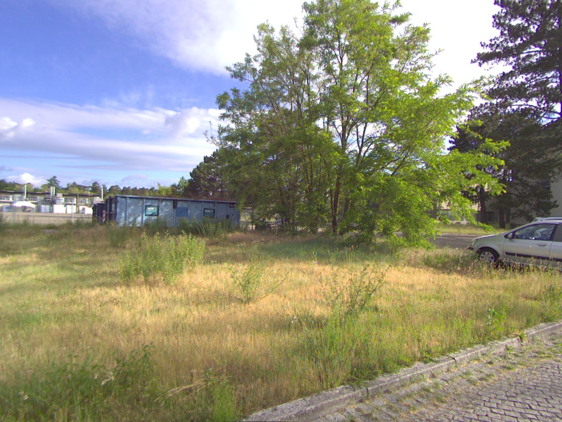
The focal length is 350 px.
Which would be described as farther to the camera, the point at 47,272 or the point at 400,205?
the point at 400,205

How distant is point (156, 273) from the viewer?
276 inches

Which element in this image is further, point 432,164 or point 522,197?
point 522,197

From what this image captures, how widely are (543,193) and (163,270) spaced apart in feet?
187

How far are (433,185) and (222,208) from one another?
35.2 feet

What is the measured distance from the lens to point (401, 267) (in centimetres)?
938

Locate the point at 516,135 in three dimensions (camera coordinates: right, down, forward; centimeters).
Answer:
(1585, -491, 2432)

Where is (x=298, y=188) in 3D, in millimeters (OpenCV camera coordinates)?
(822, -1051, 16923)

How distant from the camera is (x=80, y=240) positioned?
477 inches

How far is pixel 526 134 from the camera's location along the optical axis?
1062 inches

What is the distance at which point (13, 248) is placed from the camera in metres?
9.78

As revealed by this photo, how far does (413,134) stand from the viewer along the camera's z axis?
32.9 ft

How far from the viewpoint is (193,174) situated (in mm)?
77755

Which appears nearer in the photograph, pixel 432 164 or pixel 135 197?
pixel 432 164

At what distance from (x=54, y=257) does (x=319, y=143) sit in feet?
26.6

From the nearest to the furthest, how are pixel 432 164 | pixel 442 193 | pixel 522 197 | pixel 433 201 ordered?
1. pixel 432 164
2. pixel 442 193
3. pixel 433 201
4. pixel 522 197

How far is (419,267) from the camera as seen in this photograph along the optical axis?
9.58 m

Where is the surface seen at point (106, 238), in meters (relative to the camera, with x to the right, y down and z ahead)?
(-5.87, 0.89, 11.34)

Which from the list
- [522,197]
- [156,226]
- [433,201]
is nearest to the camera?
[433,201]

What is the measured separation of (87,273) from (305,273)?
4.94 metres

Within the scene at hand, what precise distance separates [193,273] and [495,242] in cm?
858

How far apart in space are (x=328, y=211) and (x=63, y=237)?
10.2m

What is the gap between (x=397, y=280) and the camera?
25.9 feet
